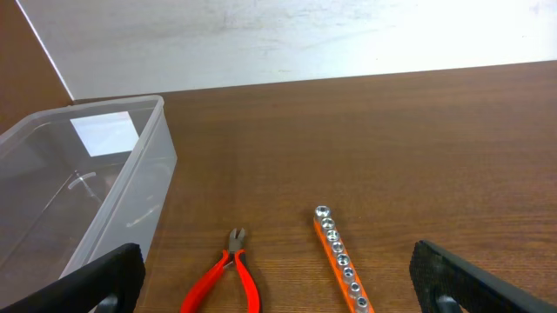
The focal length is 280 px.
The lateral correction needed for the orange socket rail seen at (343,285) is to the right.
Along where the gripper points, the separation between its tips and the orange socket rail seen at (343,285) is 9.3 centimeters.
